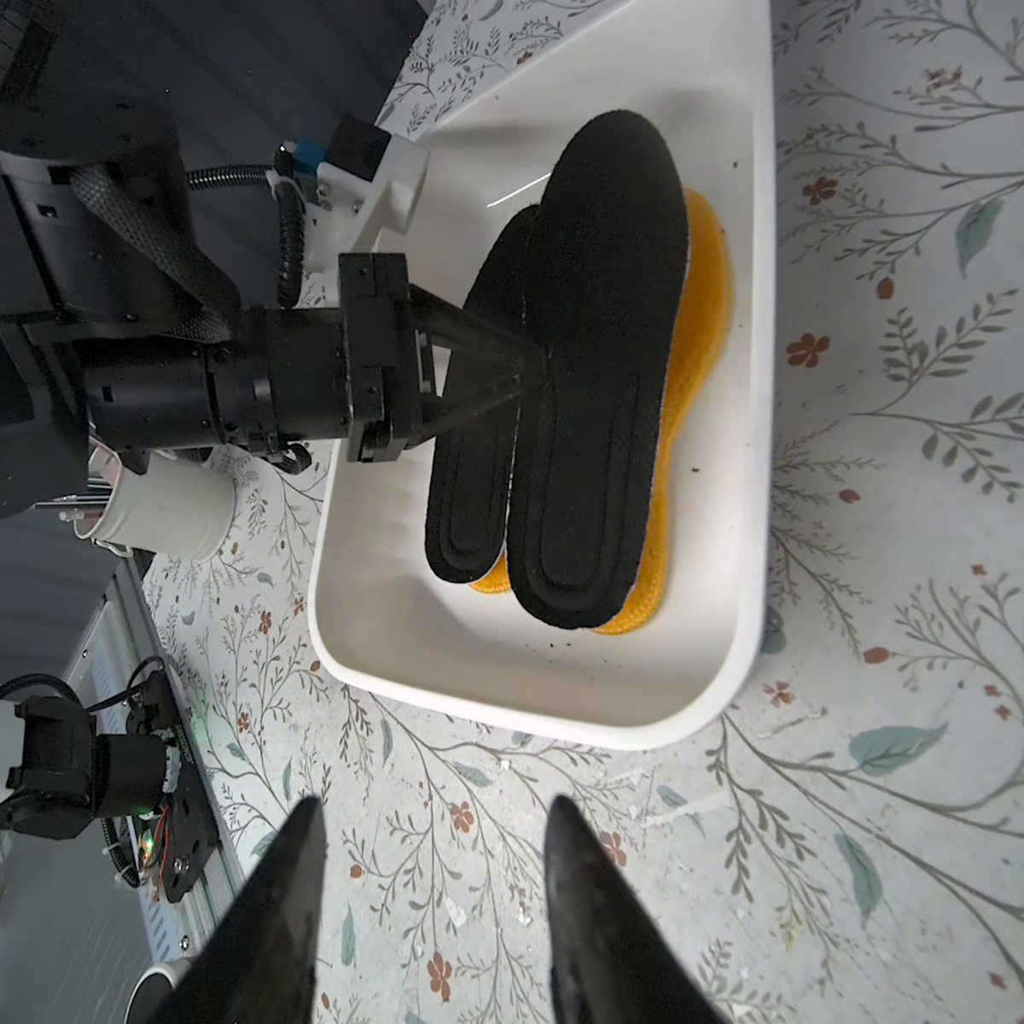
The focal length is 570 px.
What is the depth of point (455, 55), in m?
0.535
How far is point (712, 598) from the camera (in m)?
0.263
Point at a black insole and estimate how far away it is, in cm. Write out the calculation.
Location: (609, 232)
Endpoints: (576, 627), (619, 111)
Span in pixels = √((619 − 576)² + (627 − 111)²) = 518 px
True span ≈ 23.3 cm
Depth = focal length × true span / span in pixels = 570 × 23.3 / 518 = 25.6 cm
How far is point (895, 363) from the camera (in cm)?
24.4
